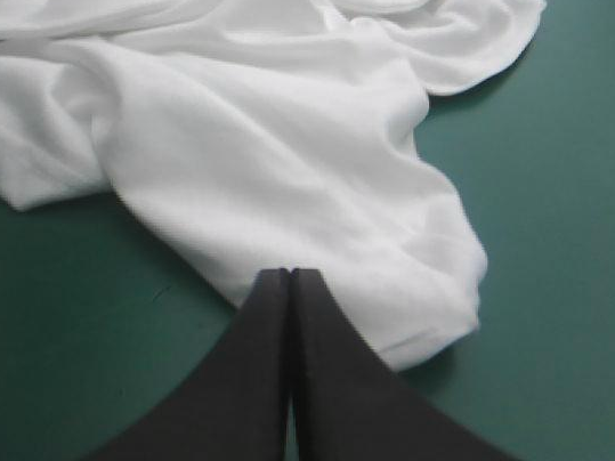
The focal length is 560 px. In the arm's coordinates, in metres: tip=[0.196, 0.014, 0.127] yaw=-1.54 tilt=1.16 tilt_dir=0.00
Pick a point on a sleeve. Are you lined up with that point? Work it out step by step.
Sleeve: at (469, 32)
Going straight down, the gripper lands at: (270, 402)
Offset right in the picture ≈ 0.097 m
Offset up in the picture ≈ 0.186 m
Picture right, in the arm's axes = (cos(yaw), sin(yaw)) = (cos(-1.54), sin(-1.54)) = (0.031, -1.000)
Picture up, in the arm's axes = (-sin(yaw), cos(yaw)) = (1.000, 0.031)
Move = offset right × picture right + offset up × picture up = 0.097 × (0.031, -1.000) + 0.186 × (1.000, 0.031) = (0.189, -0.091) m
New position = tip + move = (0.196, 0.014) + (0.189, -0.091) = (0.385, -0.077) m
Distance to move = √(0.189² + (-0.091)²) = 0.210 m
Lined up (within 0.02 m)? 0.210 ≥ 0.02, so no
